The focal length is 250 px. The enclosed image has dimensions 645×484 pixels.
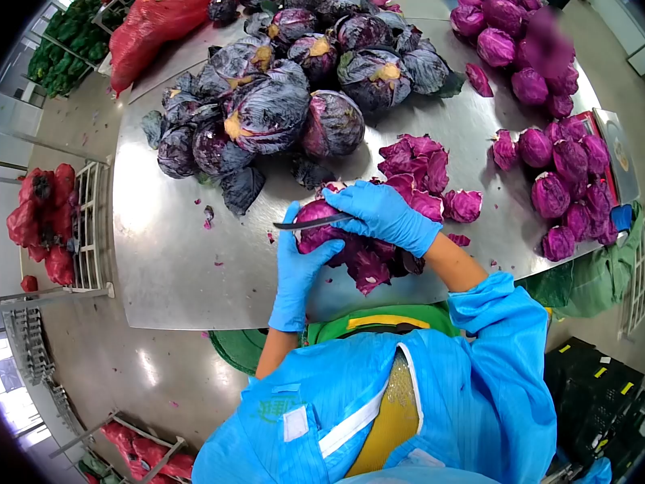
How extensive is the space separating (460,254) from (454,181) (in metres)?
0.220

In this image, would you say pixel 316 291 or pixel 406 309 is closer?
pixel 406 309

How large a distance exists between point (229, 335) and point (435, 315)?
678 mm

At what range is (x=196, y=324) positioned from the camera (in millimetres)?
531

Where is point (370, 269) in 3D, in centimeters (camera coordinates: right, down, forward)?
(9.0, 5.2, 46.4)

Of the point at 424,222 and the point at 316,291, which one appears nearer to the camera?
the point at 424,222

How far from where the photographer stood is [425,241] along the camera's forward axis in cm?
32.7

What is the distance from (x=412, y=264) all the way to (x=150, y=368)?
2.036 meters

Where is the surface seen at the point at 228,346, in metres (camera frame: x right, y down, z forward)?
(-0.314, 0.344, 0.728)

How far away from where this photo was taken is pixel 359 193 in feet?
1.082

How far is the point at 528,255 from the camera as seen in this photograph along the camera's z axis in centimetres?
43.3

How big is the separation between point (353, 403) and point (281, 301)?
21.0cm

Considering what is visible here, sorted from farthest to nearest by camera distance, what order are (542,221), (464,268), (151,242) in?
(151,242) > (542,221) > (464,268)

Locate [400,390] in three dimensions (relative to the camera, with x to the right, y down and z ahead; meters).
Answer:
(0.071, 0.140, 0.194)

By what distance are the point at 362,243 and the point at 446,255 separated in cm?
16.5

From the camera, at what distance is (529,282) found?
0.781 m

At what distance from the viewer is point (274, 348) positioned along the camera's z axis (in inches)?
13.87

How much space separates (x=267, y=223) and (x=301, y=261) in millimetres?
177

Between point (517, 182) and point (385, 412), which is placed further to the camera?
point (517, 182)

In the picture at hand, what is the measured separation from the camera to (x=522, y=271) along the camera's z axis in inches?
17.07

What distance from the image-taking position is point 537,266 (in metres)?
0.427

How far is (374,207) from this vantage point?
12.43 inches

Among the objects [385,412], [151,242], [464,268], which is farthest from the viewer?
[151,242]
